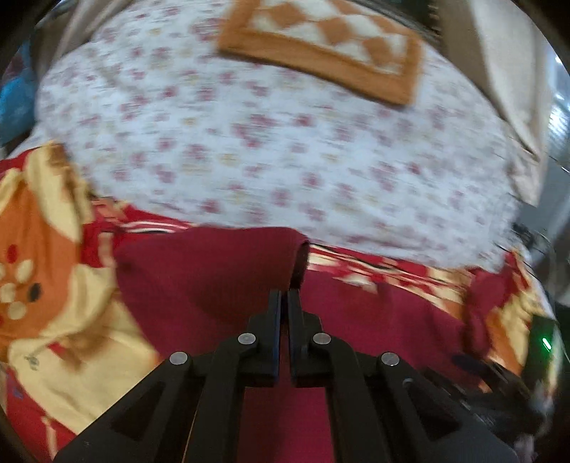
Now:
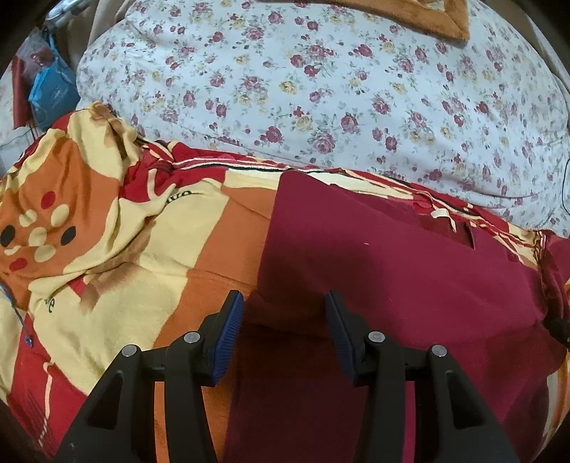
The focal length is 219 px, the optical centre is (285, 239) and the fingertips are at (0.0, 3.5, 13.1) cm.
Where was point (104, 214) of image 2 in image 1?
[66, 275]
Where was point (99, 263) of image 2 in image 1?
[74, 330]
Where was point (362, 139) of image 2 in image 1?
[290, 212]
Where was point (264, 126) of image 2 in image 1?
[204, 198]
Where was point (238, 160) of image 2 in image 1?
[180, 226]
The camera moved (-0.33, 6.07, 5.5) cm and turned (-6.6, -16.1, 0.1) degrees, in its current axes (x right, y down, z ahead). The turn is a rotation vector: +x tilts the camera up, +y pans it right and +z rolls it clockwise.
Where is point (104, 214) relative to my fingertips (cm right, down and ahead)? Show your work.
Match in image 1: (66, 275)
Lens distortion: too large to triangulate
Depth: about 21.0 cm
Right of the camera: about -23.3 cm
Down from the camera: about -3.2 cm
From the fingertips = (right, down, depth) - fingertips = (-23.3, -3.2, 21.0) - (0.0, 3.5, 13.1) = (-23.3, -6.7, 7.9) cm
Would closing now pinch that exact spot? no
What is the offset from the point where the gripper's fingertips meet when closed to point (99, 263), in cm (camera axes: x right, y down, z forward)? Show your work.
Match in image 1: (74, 330)
Lens distortion: too large to triangulate
Depth: about 16.5 cm
Right of the camera: about -19.2 cm
Down from the camera: about 2.5 cm
From the fingertips = (right, down, depth) - fingertips = (-19.2, 2.5, 16.5) - (0.0, 3.5, 13.1) = (-19.2, -1.0, 3.4) cm
Would closing now pinch that exact spot? no
